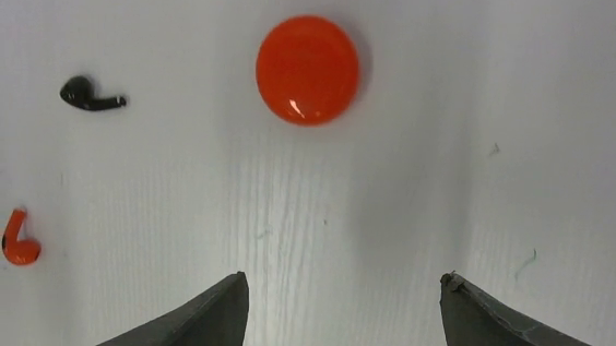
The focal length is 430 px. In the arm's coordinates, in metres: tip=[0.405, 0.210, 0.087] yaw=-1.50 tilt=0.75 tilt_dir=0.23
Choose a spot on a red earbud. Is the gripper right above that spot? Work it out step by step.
Red earbud: at (20, 251)
Where the gripper would land: (364, 244)
Error right in the picture: about -0.198 m
Error up in the picture: about -0.008 m
Picture right, in the arm's axes = (cos(yaw), sin(yaw)) = (cos(-1.50), sin(-1.50)) = (0.071, -0.997)
Picture up, in the arm's axes = (-sin(yaw), cos(yaw)) = (0.997, 0.071)
Move = error right * picture right + error up * picture up = -0.198 * (0.071, -0.997) + (-0.008) * (0.997, 0.071) = (-0.022, 0.197) m
Target = tip + move = (0.405, 0.210) + (-0.022, 0.197) = (0.383, 0.407) m
Length of the move = sqrt((-0.022)^2 + 0.197^2) = 0.198 m
Lined up (within 0.02 m)? 0.198 >= 0.02, so no
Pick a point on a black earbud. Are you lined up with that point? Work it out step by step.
Black earbud: at (79, 90)
Where the gripper would land: (364, 244)
Error right in the picture: about -0.151 m
Error up in the picture: about 0.080 m
Picture right, in the arm's axes = (cos(yaw), sin(yaw)) = (cos(-1.50), sin(-1.50)) = (0.071, -0.997)
Picture up, in the arm's axes = (-sin(yaw), cos(yaw)) = (0.997, 0.071)
Move = error right * picture right + error up * picture up = -0.151 * (0.071, -0.997) + 0.080 * (0.997, 0.071) = (0.069, 0.156) m
Target = tip + move = (0.405, 0.210) + (0.069, 0.156) = (0.474, 0.366) m
Length of the move = sqrt(0.069^2 + 0.156^2) = 0.171 m
Lined up (within 0.02 m)? 0.171 >= 0.02, so no
